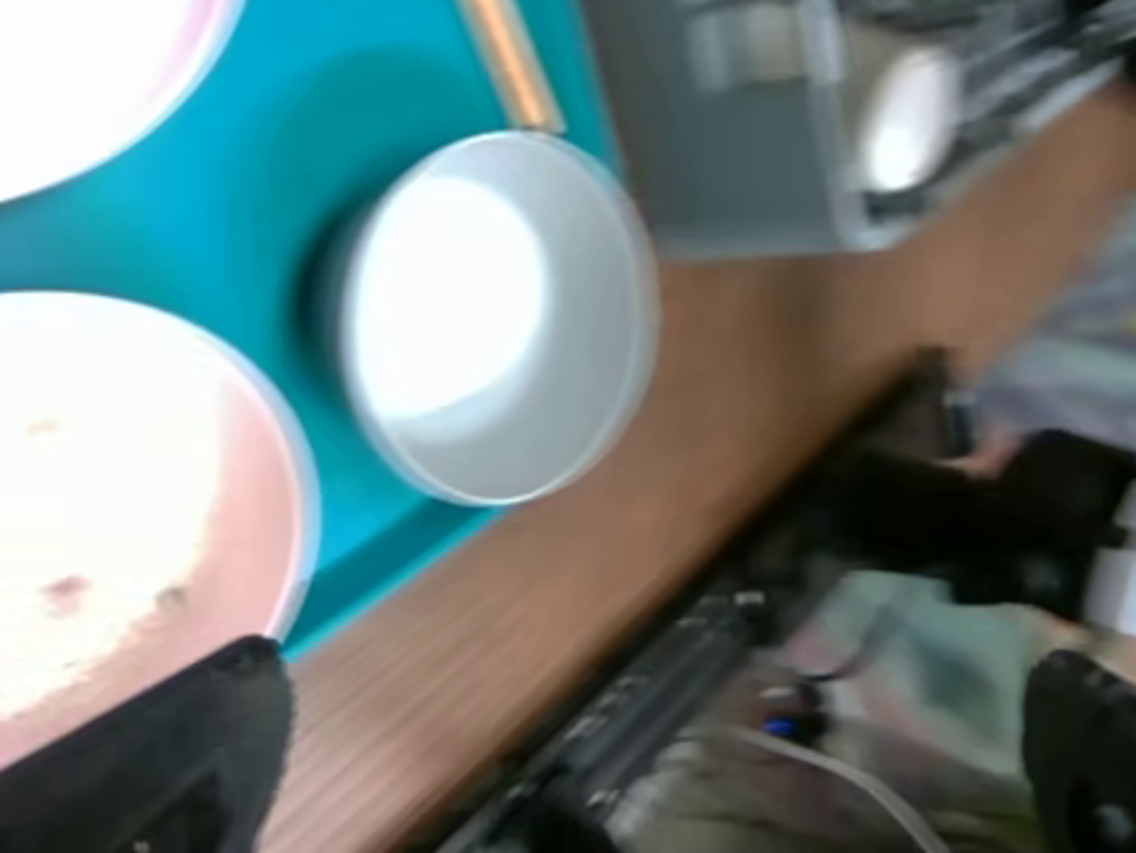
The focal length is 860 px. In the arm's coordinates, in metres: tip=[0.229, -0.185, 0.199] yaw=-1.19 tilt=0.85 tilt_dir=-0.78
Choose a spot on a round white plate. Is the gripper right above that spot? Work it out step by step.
Round white plate: at (3, 64)
Where the gripper would land: (131, 427)
Offset right in the image ≈ -0.019 m
Offset up in the image ≈ 0.092 m
Image right, in the arm's axes = (cos(yaw), sin(yaw)) = (cos(-1.19), sin(-1.19)) = (0.372, -0.928)
Image up, in the arm's axes = (-sin(yaw), cos(yaw)) = (0.928, 0.372)
Move = offset right × image right + offset up × image up = -0.019 × (0.372, -0.928) + 0.092 × (0.928, 0.372) = (0.078, 0.052) m
Goal = tip + move = (0.229, -0.185) + (0.078, 0.052) = (0.307, -0.133) m
Distance to move = √(0.078² + 0.052²) = 0.094 m
Lined up (within 0.02 m)? 0.094 ≥ 0.02, so no
